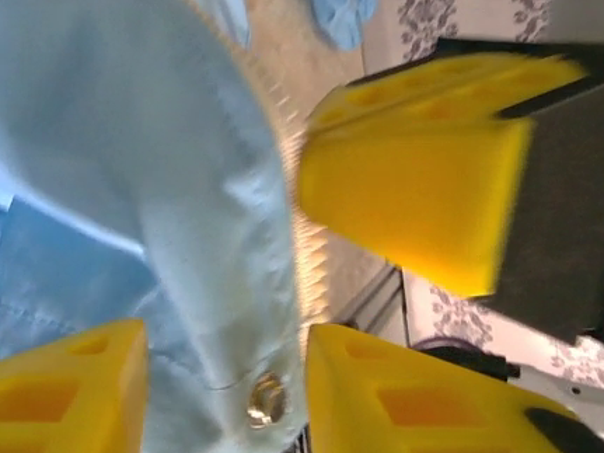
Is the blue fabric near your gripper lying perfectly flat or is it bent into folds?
It is bent into soft folds.

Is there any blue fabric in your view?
Yes, there is.

Tell me how long the small metal snap seen at (265, 399) is, end to end. Report lengths in mm. Just the number.
10

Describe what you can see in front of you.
Light blue fabric with a shiny metal fastener is close to the camera, with yellow gripper parts around it. Behind it is a beige surface with more blue fabric on it. A pale wall or panel with a dark ornate pattern shows in the background.

